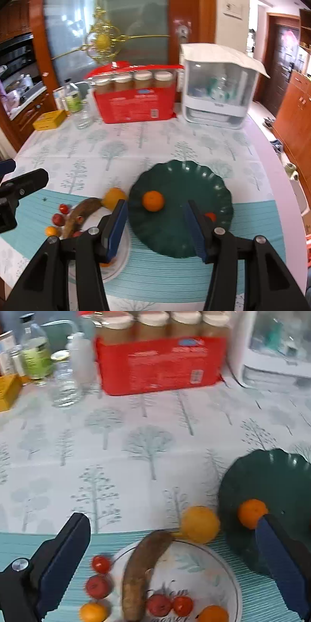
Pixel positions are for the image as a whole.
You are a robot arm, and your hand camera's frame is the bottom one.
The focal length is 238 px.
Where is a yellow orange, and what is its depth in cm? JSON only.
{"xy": [200, 524], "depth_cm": 30.3}
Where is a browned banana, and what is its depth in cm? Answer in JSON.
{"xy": [141, 574], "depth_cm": 27.1}
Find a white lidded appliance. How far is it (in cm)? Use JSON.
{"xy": [284, 334], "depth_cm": 45.9}
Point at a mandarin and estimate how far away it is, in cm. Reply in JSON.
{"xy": [252, 512], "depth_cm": 32.3}
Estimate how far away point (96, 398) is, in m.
0.527
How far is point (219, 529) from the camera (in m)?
0.315
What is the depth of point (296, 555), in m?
0.077
